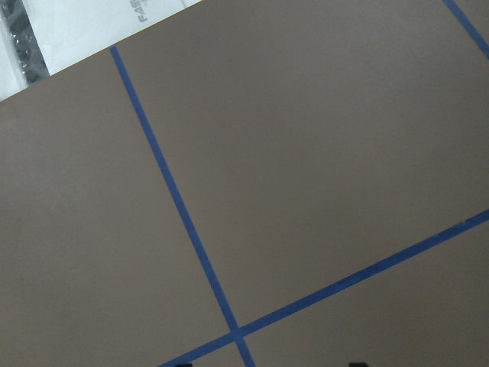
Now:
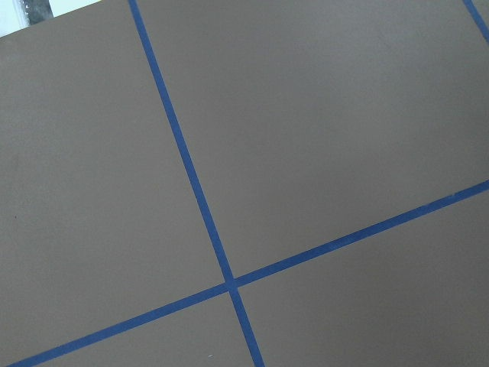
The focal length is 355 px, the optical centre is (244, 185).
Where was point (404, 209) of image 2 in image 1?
[410, 241]
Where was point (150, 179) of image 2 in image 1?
[147, 231]
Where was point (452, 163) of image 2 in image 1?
[458, 186]
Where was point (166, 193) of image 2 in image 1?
[165, 245]
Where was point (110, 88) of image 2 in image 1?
[102, 143]
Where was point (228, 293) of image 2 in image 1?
[234, 343]
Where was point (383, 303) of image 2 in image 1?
[396, 345]
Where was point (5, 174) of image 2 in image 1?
[10, 238]
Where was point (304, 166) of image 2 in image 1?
[301, 204]
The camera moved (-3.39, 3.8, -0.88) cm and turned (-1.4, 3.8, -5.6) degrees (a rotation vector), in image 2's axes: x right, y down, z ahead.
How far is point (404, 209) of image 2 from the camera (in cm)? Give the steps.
Match in image 1: (410, 241)
Lens distortion: small
Without the rotation = (410, 241) rotated by (1.4, -3.8, 5.6) degrees = (376, 245)
Parallax in y = 245 - 209 = 36 px
Pixels from centre = 245 - 185 = 60 px
Depth = (focal length * move down - pixels from centre * move ahead) / parallax = (355 * 3.8 - 60 * (-0.88)) / 36 = (1349 - (-52.8)) / 36 = 1401.8 / 36 = 38.9 cm
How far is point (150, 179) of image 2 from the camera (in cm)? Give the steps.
Match in image 1: (147, 231)
Lens distortion: small
Without the rotation = (147, 231) rotated by (1.4, -3.8, 5.6) degrees = (118, 212)
Parallax in y = 212 - 179 = 33 px
Pixels from centre = 212 - 185 = 27 px
Depth = (focal length * move down - pixels from centre * move ahead) / parallax = (355 * 3.8 - 27 * (-0.88)) / 33 = (1349 - (-23.76)) / 33 = 1372.76 / 33 = 41.6 cm
